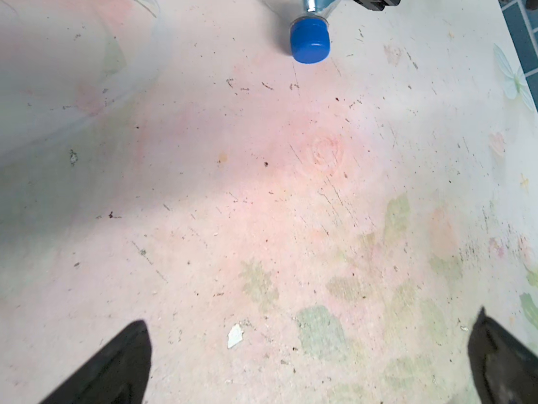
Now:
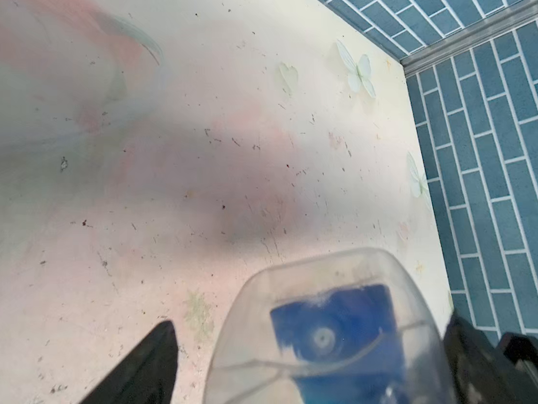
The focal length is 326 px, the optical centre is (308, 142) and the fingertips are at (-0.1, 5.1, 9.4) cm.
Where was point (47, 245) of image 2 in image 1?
[77, 246]
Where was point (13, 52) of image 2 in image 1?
out of view
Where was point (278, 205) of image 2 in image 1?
[333, 147]
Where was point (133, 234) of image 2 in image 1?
[167, 216]
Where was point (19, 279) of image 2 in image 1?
[56, 285]
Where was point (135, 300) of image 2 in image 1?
[185, 283]
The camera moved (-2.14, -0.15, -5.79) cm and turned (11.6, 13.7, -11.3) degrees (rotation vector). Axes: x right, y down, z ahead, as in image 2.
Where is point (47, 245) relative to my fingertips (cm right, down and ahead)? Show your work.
In image 1: (77, 246)
Lens distortion: small
Corrected for the turn = (77, 246) rotated by (-11.6, -13.7, 11.3) degrees = (-131, 288)
Disparity in x = -131 - 47 = -178 px
Pixels from centre = -131 - 308 = -439 px
Depth = (focal length × move right - pixels from centre × move ahead) / disparity = (326 × (-2.14) - (-439) × (-5.79)) / (-178) = (-697.64 - 2541.81) / (-178) = -3239.45 / (-178) = 18.2 cm
Right of the camera ≈ -14.6 cm
Down from the camera ≈ 5.3 cm
From the fingertips = (right, down, depth) - fingertips = (-14.6, 5.3, 18.2) - (-0.1, 5.1, 9.4) = (-14.5, 0.2, 8.8) cm
Between the fingers? no
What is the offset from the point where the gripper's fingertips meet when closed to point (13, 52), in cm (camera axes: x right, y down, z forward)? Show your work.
In image 1: out of view, so can't triangulate
Estimated depth ≈ 19.9 cm
Right of the camera ≈ -18.0 cm
Down from the camera ≈ -5.3 cm
From the fingertips = (right, down, depth) - fingertips = (-18.0, -5.3, 19.9) - (-0.1, 5.1, 9.4) = (-17.9, -10.4, 10.5) cm
Between the fingers? no
